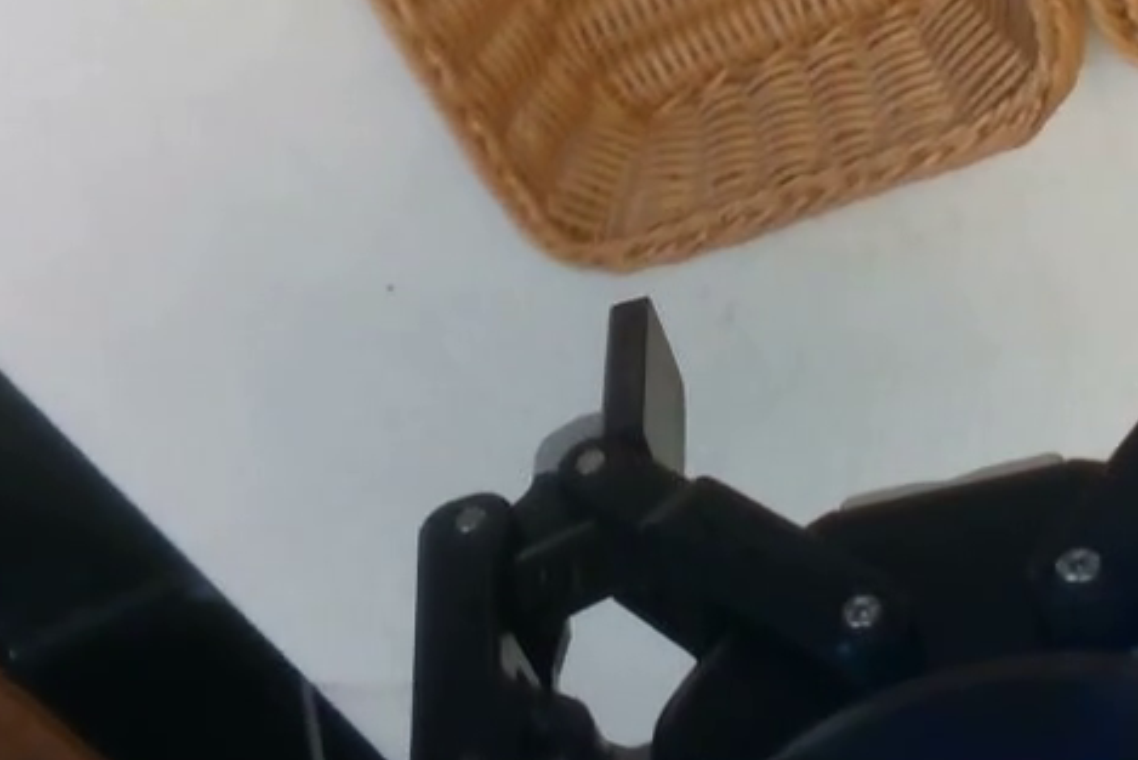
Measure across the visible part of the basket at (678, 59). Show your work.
Physical size ≈ 20.2 cm
Edges: (416, 66), (1076, 66)
Size in pixels = 1076 - 416 = 660 px
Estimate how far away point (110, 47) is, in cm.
53.2
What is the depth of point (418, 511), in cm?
68.4
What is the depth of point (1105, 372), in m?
0.611
